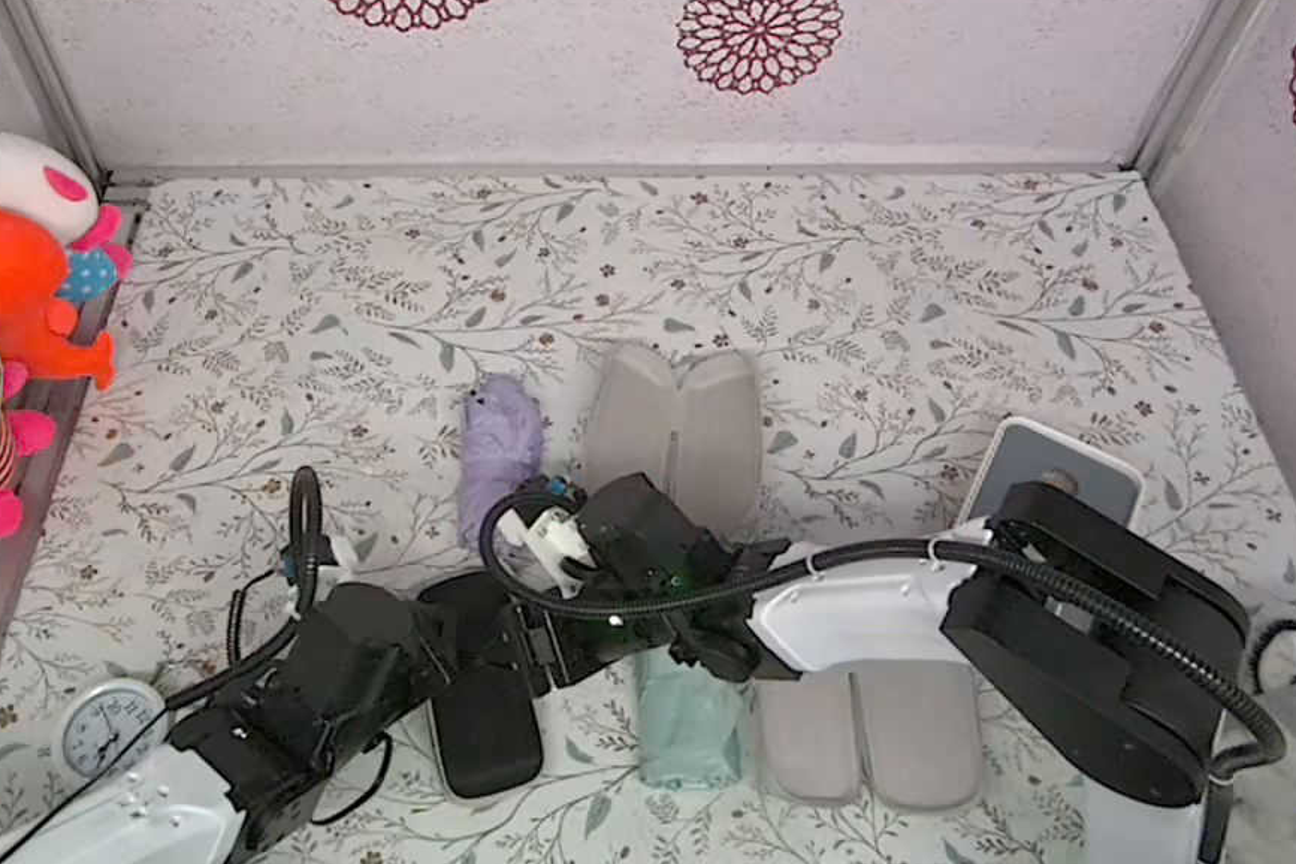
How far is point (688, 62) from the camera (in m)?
1.183
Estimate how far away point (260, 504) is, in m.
0.984
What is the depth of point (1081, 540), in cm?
52.6
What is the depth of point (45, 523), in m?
0.974
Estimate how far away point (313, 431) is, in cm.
103.5
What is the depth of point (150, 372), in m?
1.077
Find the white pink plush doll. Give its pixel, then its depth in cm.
(17, 174), 95.5 cm
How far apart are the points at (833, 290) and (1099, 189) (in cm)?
35.0
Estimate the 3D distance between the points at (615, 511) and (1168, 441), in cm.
59.6
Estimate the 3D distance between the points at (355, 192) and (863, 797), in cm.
77.5
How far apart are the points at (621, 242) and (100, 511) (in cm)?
56.5
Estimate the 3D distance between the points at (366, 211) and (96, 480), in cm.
38.7
